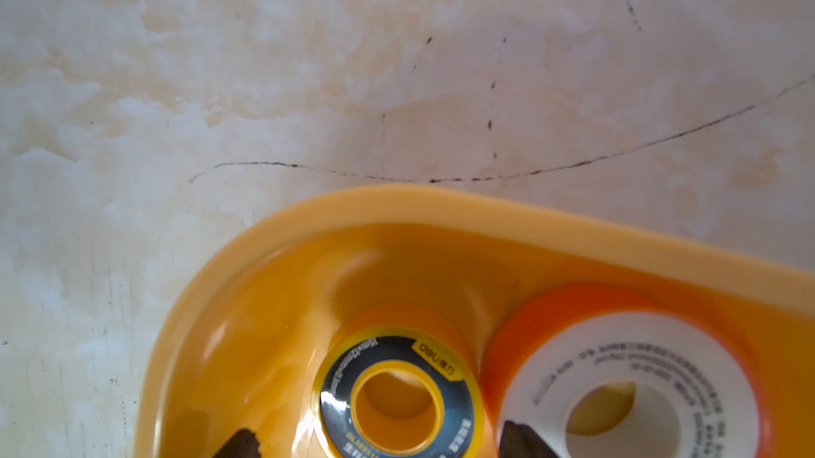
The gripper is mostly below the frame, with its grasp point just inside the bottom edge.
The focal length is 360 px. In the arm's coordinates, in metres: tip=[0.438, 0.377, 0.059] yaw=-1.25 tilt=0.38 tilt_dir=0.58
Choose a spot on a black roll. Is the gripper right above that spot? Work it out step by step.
Black roll: at (397, 413)
Where the gripper would land: (389, 411)
Offset right in the image ≈ 0.003 m
Offset up in the image ≈ -0.002 m
Image right, in the arm's axes = (cos(yaw), sin(yaw)) = (cos(-1.25), sin(-1.25)) = (0.315, -0.949)
Image up, in the arm's axes = (-sin(yaw), cos(yaw)) = (0.949, 0.315)
Move = offset right * image right + offset up * image up = 0.003 * (0.315, -0.949) + (-0.002) * (0.949, 0.315) = (-0.001, -0.003) m
New position = tip + move = (0.438, 0.377) + (-0.001, -0.003) = (0.437, 0.374) m
Distance to move = sqrt((-0.001)^2 + (-0.003)^2) = 0.003 m
Lined up (within 0.02 m)? 0.003 < 0.02, so yes
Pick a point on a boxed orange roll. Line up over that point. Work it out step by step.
Boxed orange roll: at (631, 421)
Where the gripper would land: (389, 411)
Offset right in the image ≈ 0.073 m
Offset up in the image ≈ -0.001 m
Image right, in the arm's axes = (cos(yaw), sin(yaw)) = (cos(-1.25), sin(-1.25)) = (0.315, -0.949)
Image up, in the arm's axes = (-sin(yaw), cos(yaw)) = (0.949, 0.315)
Move = offset right * image right + offset up * image up = 0.073 * (0.315, -0.949) + (-0.001) * (0.949, 0.315) = (0.022, -0.070) m
New position = tip + move = (0.438, 0.377) + (0.022, -0.070) = (0.460, 0.307) m
Distance to move = sqrt(0.022^2 + (-0.070)^2) = 0.073 m
Lined up already (within 0.02 m)? 0.073 >= 0.02, so no
